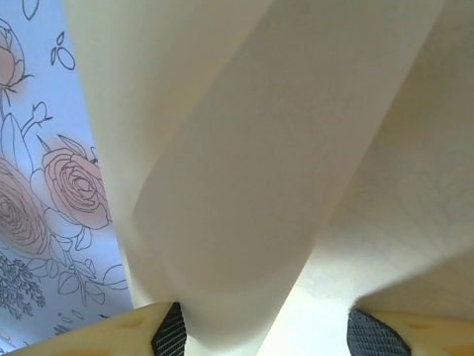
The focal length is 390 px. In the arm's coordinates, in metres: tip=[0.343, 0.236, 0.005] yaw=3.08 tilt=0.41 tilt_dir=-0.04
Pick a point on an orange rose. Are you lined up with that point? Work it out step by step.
Orange rose: at (0, 192)
Where the gripper would land: (283, 312)
Gap right in the image: about -0.103 m
Gap up in the image: about 0.012 m
Image right, in the arm's axes = (cos(yaw), sin(yaw)) = (cos(3.08), sin(3.08)) = (-0.998, 0.062)
Image up, in the arm's axes = (-sin(yaw), cos(yaw)) = (-0.062, -0.998)
Move = gap right * image right + gap up * image up = -0.103 * (-0.998, 0.062) + 0.012 * (-0.062, -0.998) = (0.102, -0.018) m
New position = tip + move = (0.343, 0.236) + (0.102, -0.018) = (0.445, 0.218) m
Distance to move = sqrt(0.102^2 + (-0.018)^2) = 0.104 m
Lined up (within 0.02 m)? 0.104 >= 0.02, so no
